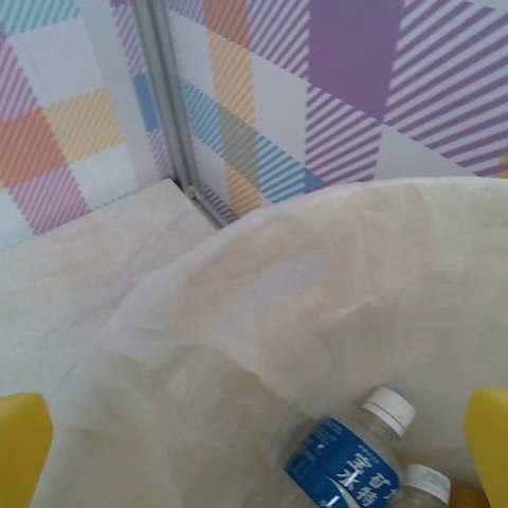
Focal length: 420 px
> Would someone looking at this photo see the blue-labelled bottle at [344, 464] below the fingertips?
Yes.
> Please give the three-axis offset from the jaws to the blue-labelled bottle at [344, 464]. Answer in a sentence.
Move 56 millimeters right, 153 millimeters down and 102 millimeters forward.
